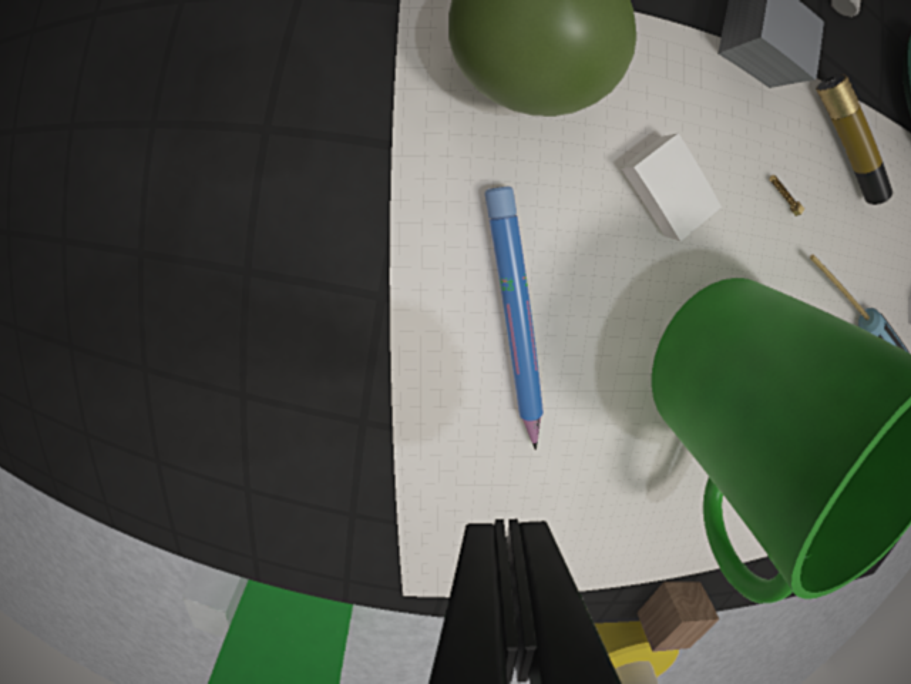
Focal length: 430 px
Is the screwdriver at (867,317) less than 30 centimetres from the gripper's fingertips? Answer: yes
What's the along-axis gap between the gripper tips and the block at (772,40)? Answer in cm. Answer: It's 6.1 centimetres.
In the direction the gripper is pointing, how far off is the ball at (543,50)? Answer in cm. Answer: 3.7 centimetres more.
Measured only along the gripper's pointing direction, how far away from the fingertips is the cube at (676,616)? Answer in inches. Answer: About 2.2 inches along the axis.
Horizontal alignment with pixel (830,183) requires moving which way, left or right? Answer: Pretty sure it's right.
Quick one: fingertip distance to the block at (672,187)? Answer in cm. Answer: 12.9 centimetres, roughly.
